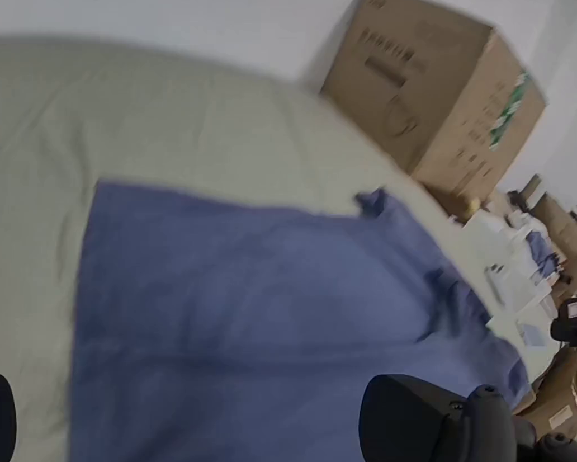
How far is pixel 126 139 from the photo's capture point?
0.42 m

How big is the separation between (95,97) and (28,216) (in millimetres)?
337

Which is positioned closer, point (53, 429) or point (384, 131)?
point (53, 429)

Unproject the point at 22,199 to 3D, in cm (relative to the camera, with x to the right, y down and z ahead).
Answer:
(-28.2, -3.4, 25.6)

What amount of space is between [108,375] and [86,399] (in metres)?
0.03

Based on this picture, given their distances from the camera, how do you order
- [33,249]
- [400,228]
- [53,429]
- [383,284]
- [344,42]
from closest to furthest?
[53,429]
[33,249]
[383,284]
[400,228]
[344,42]

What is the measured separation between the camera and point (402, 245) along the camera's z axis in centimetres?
54.2

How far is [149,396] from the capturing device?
208 mm

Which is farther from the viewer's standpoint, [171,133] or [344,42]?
[344,42]

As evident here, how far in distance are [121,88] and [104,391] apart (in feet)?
1.91

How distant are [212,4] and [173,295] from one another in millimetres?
1017

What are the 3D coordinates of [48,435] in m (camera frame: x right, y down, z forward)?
(-0.151, 0.147, 0.144)

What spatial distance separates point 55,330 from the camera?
196 millimetres

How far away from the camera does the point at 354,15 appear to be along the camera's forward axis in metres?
1.08

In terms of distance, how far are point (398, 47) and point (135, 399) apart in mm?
1124

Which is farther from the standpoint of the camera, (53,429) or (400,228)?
(400,228)

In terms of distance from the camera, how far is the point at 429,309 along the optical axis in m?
0.45

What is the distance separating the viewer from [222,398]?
0.787 ft

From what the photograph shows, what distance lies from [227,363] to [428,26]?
1029 mm

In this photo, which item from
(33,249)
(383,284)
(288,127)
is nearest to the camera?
(33,249)

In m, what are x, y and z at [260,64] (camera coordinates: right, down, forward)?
(-0.073, -0.626, 1.100)

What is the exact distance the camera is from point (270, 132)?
660 millimetres

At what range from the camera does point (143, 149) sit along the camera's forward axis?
41.8 centimetres
